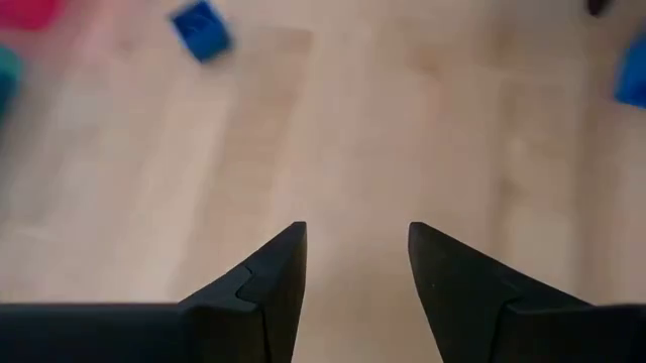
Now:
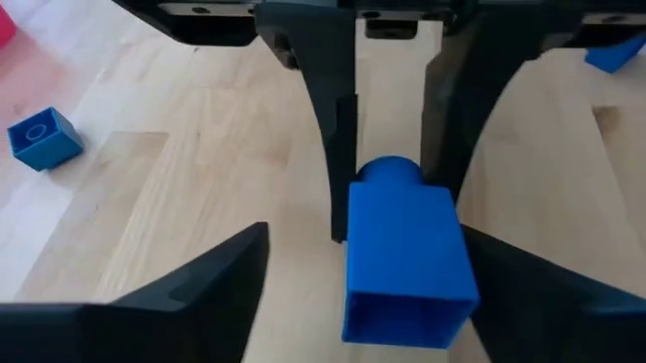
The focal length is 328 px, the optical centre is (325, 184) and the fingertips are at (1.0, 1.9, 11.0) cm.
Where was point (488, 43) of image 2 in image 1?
out of view
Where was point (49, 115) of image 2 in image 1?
[204, 5]
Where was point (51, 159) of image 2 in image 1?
[208, 49]
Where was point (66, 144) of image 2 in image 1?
[219, 35]
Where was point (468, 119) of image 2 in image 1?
out of view
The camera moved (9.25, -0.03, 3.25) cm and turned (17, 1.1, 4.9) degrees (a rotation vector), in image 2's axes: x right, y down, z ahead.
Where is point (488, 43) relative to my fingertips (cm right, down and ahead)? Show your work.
Same point in image 1: out of view, so can't triangulate
Depth by eye ≈ 9.1 cm
Right of the camera = (x − centre x) × depth / focal length = (488 − 325) × 9.1 / 328 = 4.5 cm
Down from the camera = (y − centre y) × depth / focal length = (43 − 184) × 9.1 / 328 = -3.9 cm
From the fingertips = (right, down, depth) − fingertips = (4.5, -3.9, 9.1) − (1.0, 1.9, 11.0) = (3.5, -5.8, -1.9) cm
Is that point where the fingertips would close? no
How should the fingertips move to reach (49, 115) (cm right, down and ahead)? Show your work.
Same point in image 1: (204, 5)
Lens distortion: small
Corrected for the turn = (204, 5) rotated by (-17, -1.1, -4.9) degrees = (200, 125)
Disparity in x = 200 − 49 = 151 px
Pixels from centre = 200 − 325 = -125 px
Depth = (focal length × move right − pixels from centre × move ahead) / disparity = (328 × 9.25 − (-125) × 3.25) / 151 = (3034 − (-406.25)) / 151 = 3440.25 / 151 = 22.8 cm
Right of the camera ≈ -19.5 cm
Down from the camera ≈ -4.9 cm
From the fingertips = (right, down, depth) − fingertips = (-19.5, -4.9, 22.8) − (1.0, 1.9, 11.0) = (-20.5, -6.8, 11.8) cm
Is that point where the fingertips would close? no
